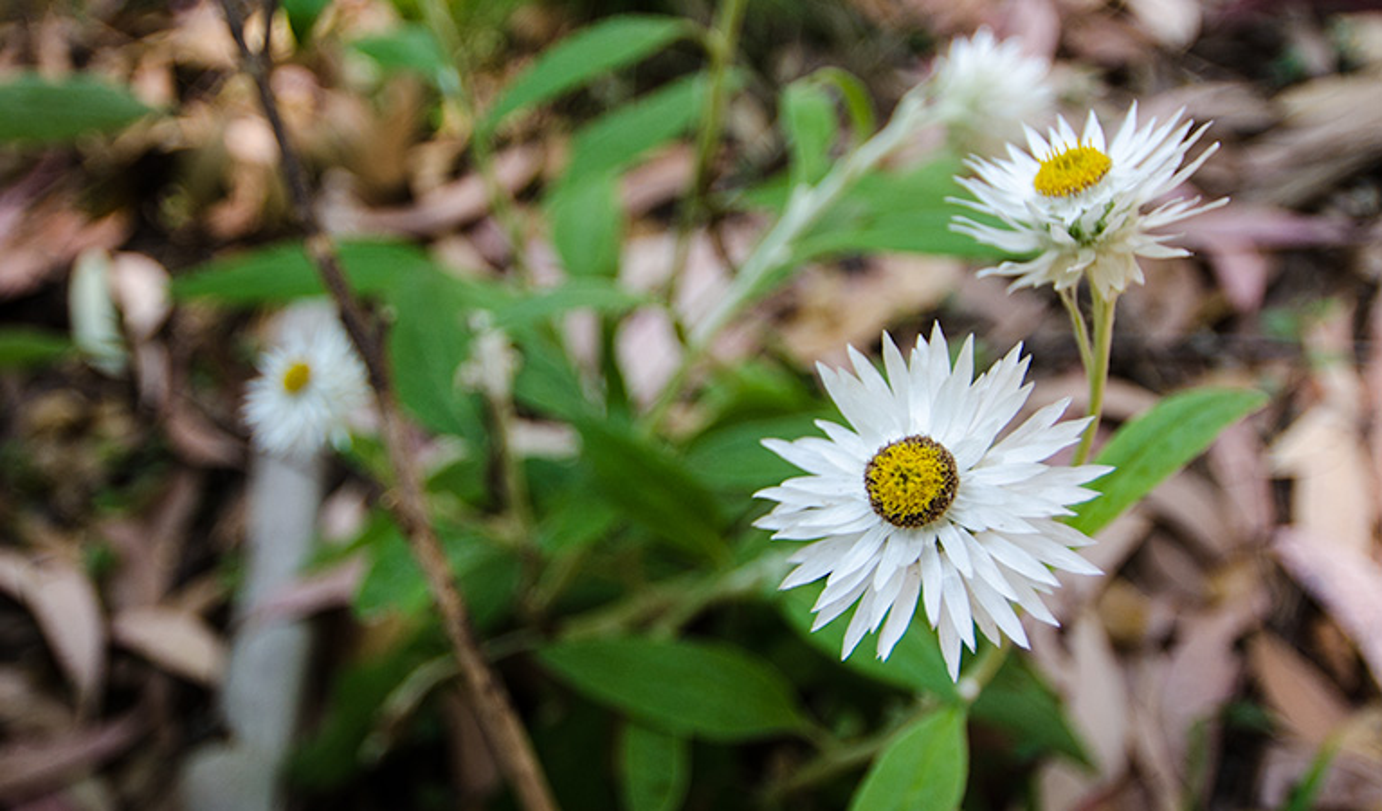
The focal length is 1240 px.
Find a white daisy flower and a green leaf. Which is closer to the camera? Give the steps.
White daisy flower: pixel (932, 498), depth ≈ 12.2 cm
Green leaf: pixel (680, 685), depth ≈ 18.9 cm
Compare the depths: 12.2 < 18.9
Answer: white daisy flower
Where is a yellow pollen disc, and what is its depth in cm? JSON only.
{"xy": [910, 482], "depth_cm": 12.2}
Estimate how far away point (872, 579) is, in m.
0.125
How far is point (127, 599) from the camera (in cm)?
28.0
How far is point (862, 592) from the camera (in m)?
0.125
